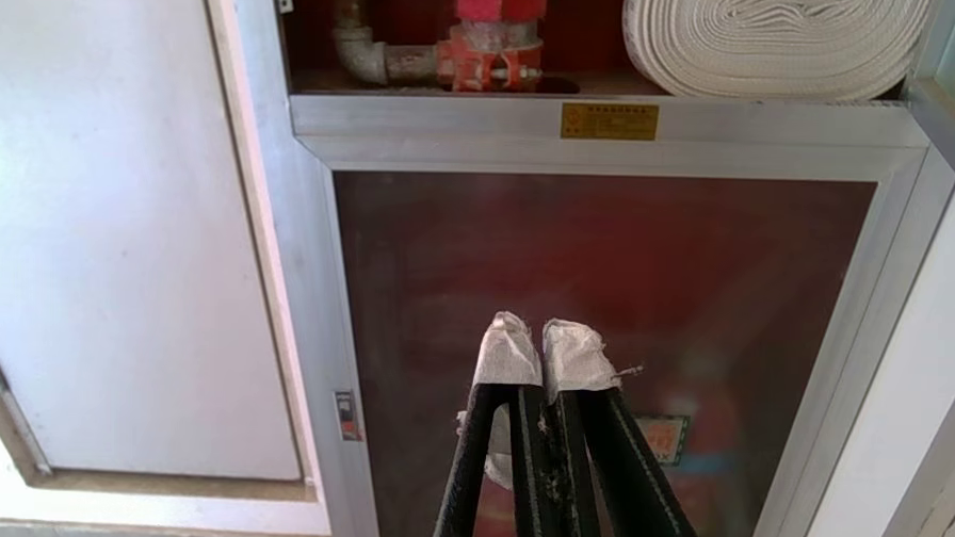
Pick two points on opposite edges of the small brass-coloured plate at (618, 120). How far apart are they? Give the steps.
Real size ≈ 9.1 cm
Edges: (562, 119), (657, 122)
Size in pixels = √((657 − 562)² + (122 − 119)²) = 95 px
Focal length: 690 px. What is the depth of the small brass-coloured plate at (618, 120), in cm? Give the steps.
Distance = focal length × real size ÷ size in pixels = 690 × 9.1 ÷ 95 = 66.1 cm
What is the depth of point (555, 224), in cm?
73.2
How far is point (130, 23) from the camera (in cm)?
84.9
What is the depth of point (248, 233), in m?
1.013
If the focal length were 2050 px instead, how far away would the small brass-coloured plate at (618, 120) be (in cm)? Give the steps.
Distance = focal length × real size ÷ size in pixels = 2050 × 9.1 ÷ 95 = 196.4 cm
